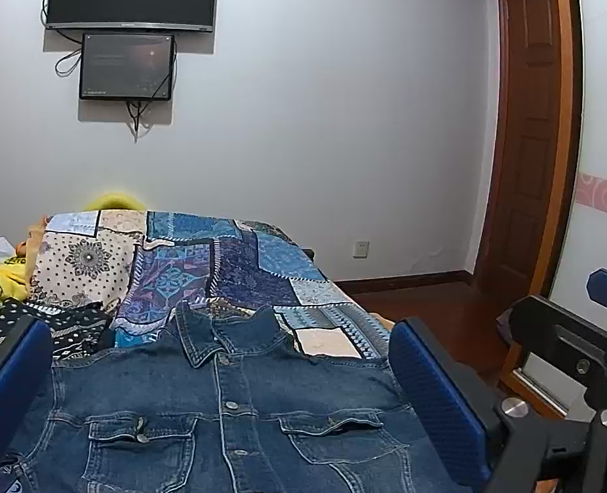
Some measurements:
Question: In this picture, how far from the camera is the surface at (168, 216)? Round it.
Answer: approximately 109 centimeters

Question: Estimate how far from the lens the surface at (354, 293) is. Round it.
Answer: approximately 226 centimeters

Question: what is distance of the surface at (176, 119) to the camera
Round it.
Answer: approximately 162 centimeters

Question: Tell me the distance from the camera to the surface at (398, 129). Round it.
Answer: approximately 204 centimeters

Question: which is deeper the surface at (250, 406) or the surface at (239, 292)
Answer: the surface at (239, 292)

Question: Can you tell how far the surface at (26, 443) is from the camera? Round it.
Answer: approximately 35 centimeters

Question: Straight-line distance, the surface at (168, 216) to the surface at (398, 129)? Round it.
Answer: approximately 141 centimeters

